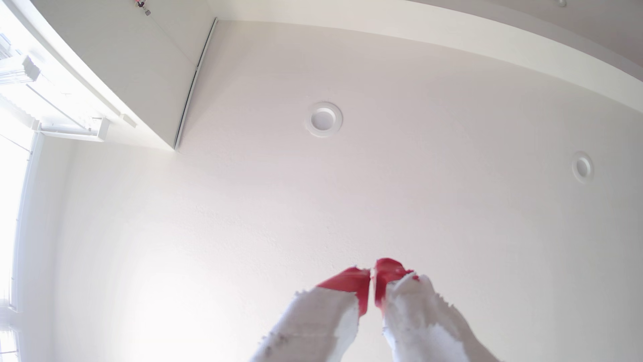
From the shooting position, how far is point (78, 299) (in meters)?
0.802

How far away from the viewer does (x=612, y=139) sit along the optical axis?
2.773 ft

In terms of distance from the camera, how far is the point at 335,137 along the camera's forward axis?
0.851m

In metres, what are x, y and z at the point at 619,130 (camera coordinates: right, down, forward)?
(0.763, -0.161, 0.849)

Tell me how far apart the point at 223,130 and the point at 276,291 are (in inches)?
14.14

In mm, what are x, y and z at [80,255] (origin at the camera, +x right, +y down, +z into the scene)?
(-636, 164, 821)

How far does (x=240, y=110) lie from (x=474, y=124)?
508 mm

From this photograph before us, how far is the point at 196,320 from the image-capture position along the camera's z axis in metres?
0.792

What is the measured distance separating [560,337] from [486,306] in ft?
0.748

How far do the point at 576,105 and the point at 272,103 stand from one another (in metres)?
0.746

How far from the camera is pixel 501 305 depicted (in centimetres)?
78.0

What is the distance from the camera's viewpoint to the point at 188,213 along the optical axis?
83.1 centimetres

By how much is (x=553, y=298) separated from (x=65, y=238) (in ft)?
3.894

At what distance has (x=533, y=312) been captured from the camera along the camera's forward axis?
774 millimetres

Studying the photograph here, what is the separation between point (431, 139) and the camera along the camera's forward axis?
0.846 metres

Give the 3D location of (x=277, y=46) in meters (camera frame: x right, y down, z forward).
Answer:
(-0.138, -0.329, 0.892)

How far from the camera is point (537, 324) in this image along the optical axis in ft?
2.520

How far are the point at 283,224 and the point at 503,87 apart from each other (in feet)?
1.919
